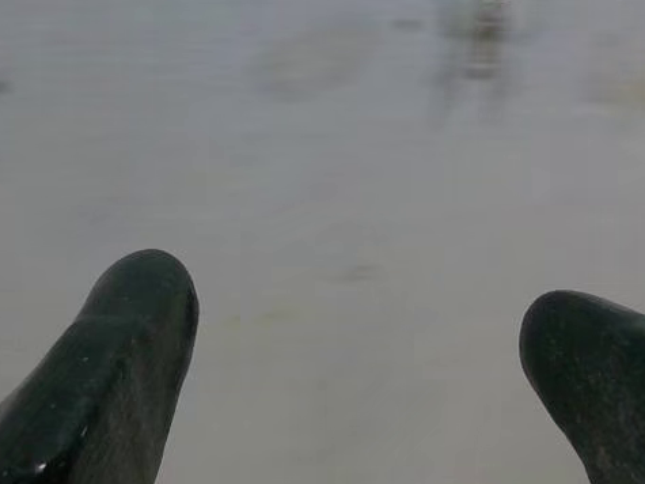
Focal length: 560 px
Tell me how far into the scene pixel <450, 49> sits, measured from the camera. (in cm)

37.1 centimetres.

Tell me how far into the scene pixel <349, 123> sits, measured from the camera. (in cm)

37.2 centimetres.

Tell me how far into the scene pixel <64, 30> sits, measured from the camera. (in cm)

28.9 centimetres.

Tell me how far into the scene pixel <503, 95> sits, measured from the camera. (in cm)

40.6 centimetres.

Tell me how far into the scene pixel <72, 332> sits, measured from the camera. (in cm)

7.3 centimetres.

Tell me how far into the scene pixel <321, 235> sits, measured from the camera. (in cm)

40.7 centimetres.

